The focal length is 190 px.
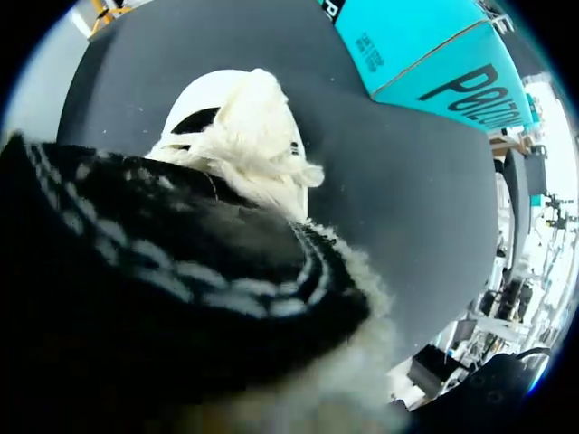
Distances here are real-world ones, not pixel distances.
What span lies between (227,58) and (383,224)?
21.9 centimetres

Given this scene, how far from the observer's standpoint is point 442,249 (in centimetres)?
19.1

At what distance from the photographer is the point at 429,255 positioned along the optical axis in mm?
184

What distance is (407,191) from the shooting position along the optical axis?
0.171 m

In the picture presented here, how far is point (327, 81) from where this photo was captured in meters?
0.150

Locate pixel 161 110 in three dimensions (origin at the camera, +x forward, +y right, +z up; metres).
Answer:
(0.121, -0.111, 0.091)

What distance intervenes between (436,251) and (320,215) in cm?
17.2

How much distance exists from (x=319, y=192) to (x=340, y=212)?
25 mm

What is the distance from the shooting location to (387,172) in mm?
165

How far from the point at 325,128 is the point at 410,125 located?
0.114m

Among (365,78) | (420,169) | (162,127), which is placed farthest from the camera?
(420,169)

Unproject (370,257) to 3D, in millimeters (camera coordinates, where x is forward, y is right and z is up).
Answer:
(164, 75, -39)

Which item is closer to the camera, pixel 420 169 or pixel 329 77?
pixel 329 77

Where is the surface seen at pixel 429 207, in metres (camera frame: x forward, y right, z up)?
(0.180, 0.163, 0.009)

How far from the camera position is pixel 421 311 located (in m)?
0.190

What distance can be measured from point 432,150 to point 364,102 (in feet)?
0.365

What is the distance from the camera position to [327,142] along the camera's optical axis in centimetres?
15.2

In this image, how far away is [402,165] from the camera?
0.169 meters

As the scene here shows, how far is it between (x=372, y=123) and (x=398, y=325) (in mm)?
234

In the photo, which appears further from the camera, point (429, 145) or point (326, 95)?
point (429, 145)

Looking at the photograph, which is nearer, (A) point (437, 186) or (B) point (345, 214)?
(B) point (345, 214)

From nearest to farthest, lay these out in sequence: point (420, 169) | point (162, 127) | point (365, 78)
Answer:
point (162, 127), point (365, 78), point (420, 169)

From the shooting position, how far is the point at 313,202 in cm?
15.1
